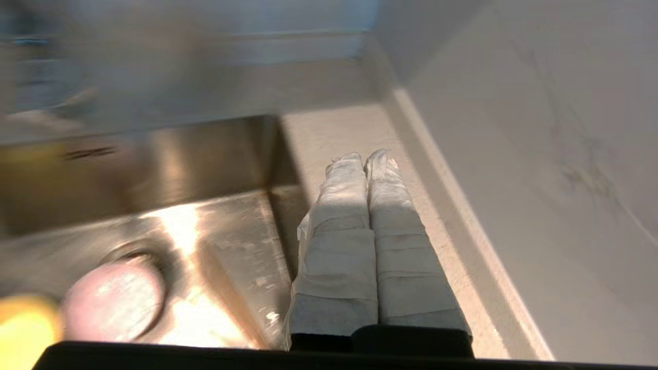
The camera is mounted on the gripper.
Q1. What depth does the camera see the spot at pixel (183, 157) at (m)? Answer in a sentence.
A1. The spot at pixel (183, 157) is at a depth of 0.487 metres.

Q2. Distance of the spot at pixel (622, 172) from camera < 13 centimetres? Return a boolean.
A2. false

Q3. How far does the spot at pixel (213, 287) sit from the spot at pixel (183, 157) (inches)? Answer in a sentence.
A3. In the real scene, the spot at pixel (183, 157) and the spot at pixel (213, 287) are separated by 8.7 inches, point to point.

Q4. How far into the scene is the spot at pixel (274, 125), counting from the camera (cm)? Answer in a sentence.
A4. The camera sees the spot at pixel (274, 125) at a depth of 48.8 centimetres.

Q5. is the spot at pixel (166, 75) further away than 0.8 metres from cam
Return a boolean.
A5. false

